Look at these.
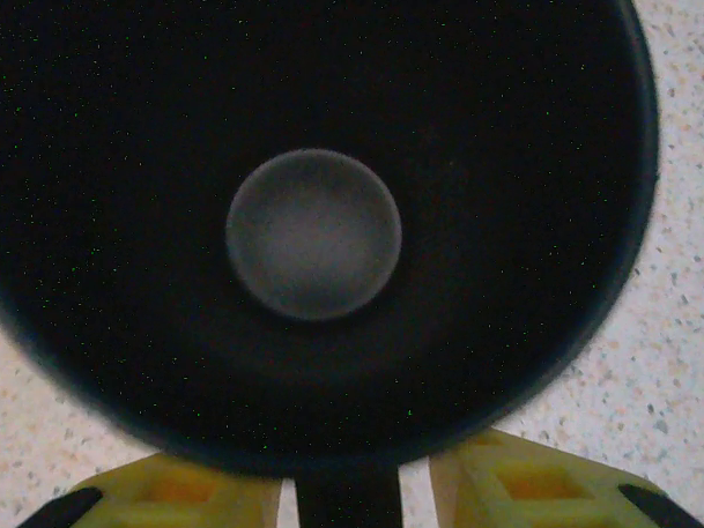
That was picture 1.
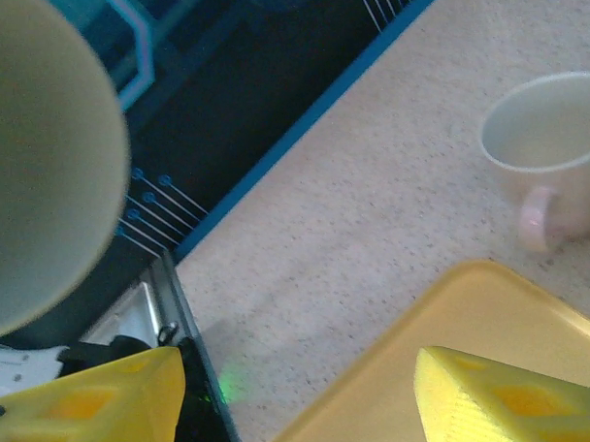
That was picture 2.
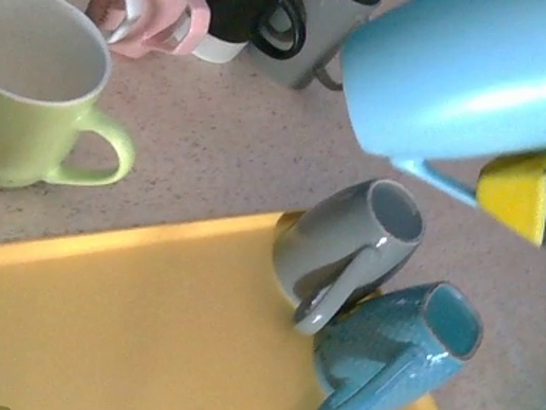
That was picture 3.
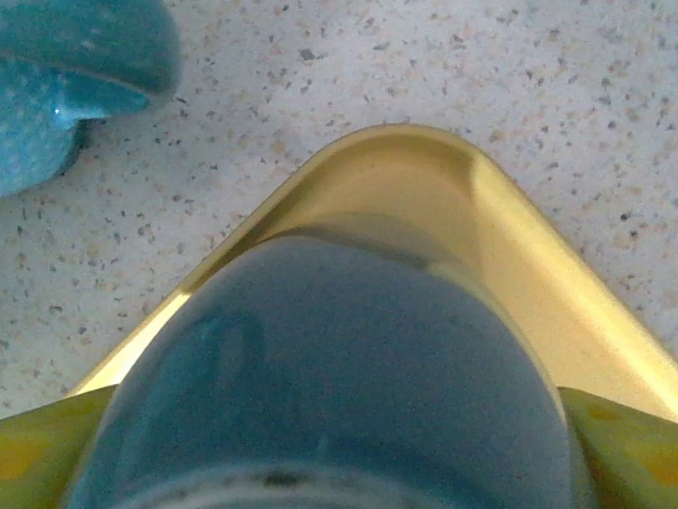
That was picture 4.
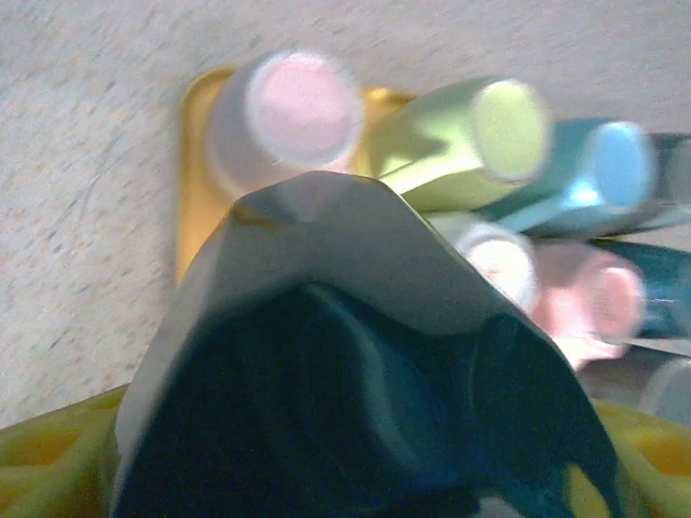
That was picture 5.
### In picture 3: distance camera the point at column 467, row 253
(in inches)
22.7

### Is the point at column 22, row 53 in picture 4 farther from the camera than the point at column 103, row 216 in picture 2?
No

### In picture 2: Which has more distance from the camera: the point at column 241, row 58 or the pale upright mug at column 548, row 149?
point at column 241, row 58

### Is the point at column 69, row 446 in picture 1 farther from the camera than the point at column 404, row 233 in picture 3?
No

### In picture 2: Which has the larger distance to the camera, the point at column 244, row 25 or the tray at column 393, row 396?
point at column 244, row 25

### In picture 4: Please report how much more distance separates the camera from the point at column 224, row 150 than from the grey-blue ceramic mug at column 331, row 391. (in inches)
3.2

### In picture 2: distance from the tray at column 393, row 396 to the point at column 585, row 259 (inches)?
6.8

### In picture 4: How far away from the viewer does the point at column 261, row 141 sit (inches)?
5.5

